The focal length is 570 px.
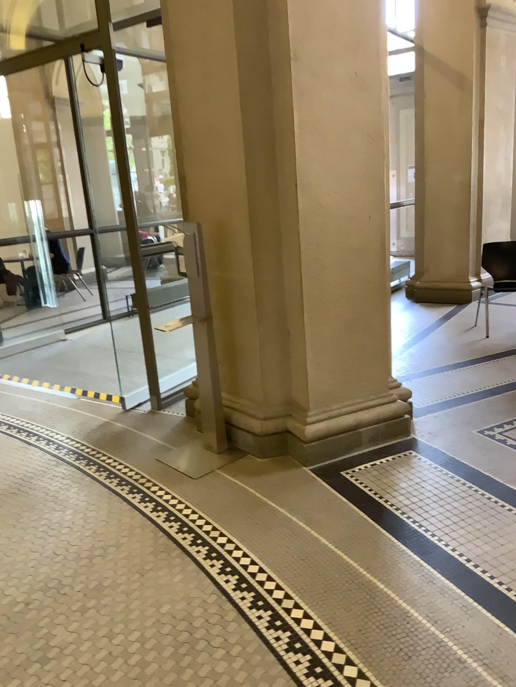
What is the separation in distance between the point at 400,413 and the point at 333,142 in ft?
5.22

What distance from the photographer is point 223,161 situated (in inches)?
120

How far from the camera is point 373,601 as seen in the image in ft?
6.89

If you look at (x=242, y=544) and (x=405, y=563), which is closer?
(x=405, y=563)

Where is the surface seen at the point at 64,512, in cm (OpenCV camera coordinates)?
(-97, 85, 285)

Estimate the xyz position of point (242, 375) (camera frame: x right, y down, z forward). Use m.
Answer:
(-0.10, 0.20, 3.37)

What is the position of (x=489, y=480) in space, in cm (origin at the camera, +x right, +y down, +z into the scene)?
(114, 69, 284)

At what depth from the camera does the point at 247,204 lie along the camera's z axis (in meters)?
3.05

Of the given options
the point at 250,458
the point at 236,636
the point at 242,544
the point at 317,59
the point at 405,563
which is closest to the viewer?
the point at 236,636

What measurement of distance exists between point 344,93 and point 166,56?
107cm

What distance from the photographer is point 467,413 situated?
3.68 meters

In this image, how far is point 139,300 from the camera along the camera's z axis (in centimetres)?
405

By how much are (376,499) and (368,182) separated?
165 cm

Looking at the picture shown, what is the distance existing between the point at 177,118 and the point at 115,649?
2672mm

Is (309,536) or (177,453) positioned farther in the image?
(177,453)

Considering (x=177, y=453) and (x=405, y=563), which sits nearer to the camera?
(x=405, y=563)

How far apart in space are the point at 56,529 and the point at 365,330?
1932mm

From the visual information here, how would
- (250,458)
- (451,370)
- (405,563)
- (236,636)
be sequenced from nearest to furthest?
(236,636) < (405,563) < (250,458) < (451,370)

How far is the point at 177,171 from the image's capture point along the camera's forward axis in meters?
3.39

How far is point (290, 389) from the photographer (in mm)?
3219

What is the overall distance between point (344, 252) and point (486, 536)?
1.54 m

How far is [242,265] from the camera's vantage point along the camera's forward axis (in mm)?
3172

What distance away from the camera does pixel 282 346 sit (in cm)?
320
